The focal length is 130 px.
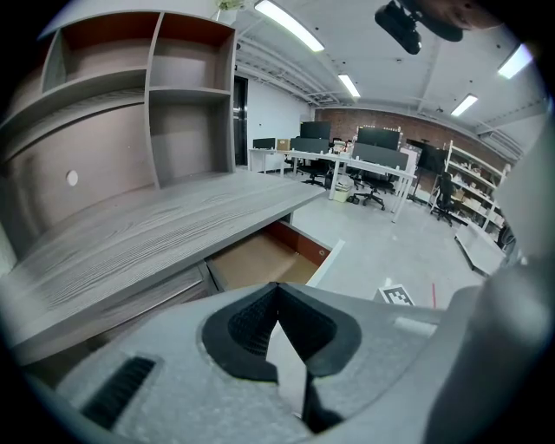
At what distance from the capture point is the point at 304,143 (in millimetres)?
2183

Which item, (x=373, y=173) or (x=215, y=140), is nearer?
(x=215, y=140)

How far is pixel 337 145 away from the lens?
1932 mm

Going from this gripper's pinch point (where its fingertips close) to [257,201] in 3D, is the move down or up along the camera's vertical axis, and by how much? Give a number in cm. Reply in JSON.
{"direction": "up", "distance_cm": 8.3}

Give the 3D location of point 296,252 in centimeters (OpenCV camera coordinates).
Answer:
(4.2, 8.2, 30.1)

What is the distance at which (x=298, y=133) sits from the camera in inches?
163.23

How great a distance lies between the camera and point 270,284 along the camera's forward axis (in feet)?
0.330

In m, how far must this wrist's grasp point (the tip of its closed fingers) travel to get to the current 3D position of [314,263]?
0.188

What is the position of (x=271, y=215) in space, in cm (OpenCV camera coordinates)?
(-0.9, -0.4, 18.7)

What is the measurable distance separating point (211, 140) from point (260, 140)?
2.828m

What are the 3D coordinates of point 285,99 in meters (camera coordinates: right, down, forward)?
(0.231, -3.668, 3.203)

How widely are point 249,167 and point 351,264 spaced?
327.1cm

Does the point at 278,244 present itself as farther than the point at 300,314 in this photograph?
Yes

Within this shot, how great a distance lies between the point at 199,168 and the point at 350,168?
2.896 meters

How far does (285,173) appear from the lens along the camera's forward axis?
3975 mm

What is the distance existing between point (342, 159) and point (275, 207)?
6.949ft

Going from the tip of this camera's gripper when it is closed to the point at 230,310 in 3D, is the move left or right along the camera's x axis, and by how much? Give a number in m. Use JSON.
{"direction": "left", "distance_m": 0.036}

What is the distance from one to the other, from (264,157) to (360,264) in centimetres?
344.5

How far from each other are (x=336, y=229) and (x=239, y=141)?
3.067 metres

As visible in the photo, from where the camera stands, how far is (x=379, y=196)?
2.870 meters

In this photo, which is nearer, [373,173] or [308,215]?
[308,215]

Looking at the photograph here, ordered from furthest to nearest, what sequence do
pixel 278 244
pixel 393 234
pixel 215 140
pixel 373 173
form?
pixel 373 173 > pixel 393 234 > pixel 215 140 > pixel 278 244

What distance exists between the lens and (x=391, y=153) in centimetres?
138.0

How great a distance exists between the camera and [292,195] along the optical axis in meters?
0.263

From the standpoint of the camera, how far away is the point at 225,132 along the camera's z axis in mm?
394

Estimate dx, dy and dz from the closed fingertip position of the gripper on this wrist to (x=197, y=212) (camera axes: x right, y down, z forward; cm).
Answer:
(-13.2, -6.3, 7.3)

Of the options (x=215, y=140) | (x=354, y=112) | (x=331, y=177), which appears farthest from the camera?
(x=354, y=112)
